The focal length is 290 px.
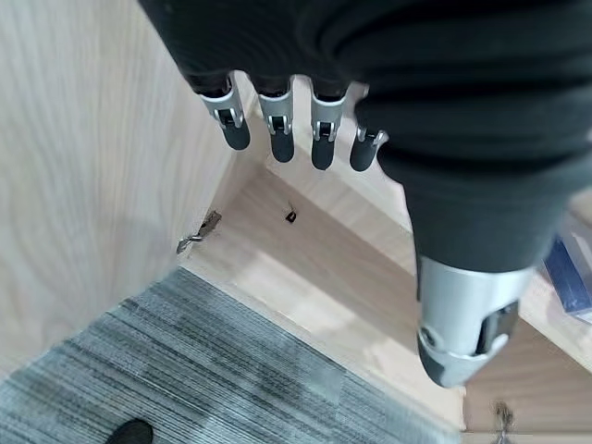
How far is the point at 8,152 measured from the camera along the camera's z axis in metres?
0.161

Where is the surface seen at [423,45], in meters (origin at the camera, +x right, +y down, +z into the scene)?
(0.021, -0.034, 0.051)

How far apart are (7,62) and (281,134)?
0.128 meters

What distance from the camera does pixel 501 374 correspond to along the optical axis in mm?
711

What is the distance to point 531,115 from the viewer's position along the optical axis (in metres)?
0.052

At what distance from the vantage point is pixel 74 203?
0.763ft

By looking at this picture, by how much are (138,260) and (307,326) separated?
0.361 m

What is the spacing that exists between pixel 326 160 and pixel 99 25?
0.136 metres

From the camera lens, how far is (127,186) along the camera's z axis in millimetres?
264

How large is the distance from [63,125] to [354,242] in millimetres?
696

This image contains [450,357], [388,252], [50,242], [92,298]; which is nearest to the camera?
[450,357]

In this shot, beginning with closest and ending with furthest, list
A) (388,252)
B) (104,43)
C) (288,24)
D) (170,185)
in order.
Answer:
(288,24) < (104,43) < (170,185) < (388,252)

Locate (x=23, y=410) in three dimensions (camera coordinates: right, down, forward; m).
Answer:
(-0.399, 0.246, 0.404)

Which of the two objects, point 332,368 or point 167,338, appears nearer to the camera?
point 167,338

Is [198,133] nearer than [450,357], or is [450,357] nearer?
[450,357]

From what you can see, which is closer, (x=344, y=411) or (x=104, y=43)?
(x=104, y=43)

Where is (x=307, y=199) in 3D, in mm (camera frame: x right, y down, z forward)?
(15, -108, 787)

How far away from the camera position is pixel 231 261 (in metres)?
0.607

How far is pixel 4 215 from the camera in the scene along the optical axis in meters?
0.194

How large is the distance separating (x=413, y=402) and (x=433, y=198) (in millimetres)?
766

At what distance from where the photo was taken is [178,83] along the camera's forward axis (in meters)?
0.214

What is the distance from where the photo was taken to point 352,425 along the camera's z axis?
63.0 centimetres

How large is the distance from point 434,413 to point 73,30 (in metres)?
0.862
